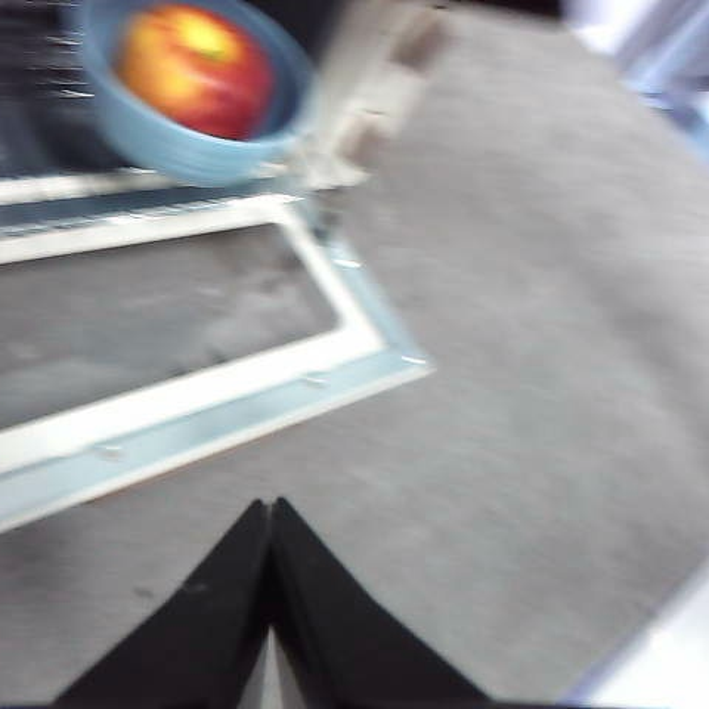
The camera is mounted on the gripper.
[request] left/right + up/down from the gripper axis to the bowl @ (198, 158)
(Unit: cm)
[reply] left: 4cm, then up: 4cm
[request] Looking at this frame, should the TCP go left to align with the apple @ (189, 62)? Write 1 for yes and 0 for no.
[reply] 1
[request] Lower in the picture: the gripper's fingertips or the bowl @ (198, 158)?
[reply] the gripper's fingertips
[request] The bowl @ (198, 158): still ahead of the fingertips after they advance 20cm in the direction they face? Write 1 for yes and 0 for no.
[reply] 1
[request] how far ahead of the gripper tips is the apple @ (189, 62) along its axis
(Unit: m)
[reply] 0.27m
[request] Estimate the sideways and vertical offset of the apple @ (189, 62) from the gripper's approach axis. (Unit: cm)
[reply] left: 4cm, then up: 9cm
